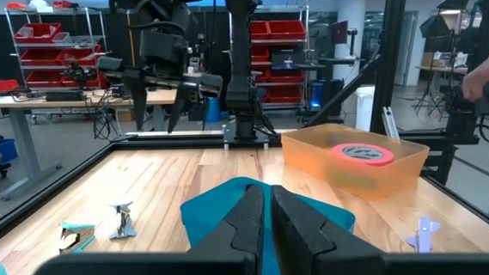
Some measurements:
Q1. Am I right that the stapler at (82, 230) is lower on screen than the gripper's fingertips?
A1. yes

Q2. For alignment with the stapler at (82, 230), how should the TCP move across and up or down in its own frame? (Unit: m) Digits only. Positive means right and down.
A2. [-0.245, 0.191]

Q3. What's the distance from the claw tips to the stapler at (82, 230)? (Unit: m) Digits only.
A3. 0.394

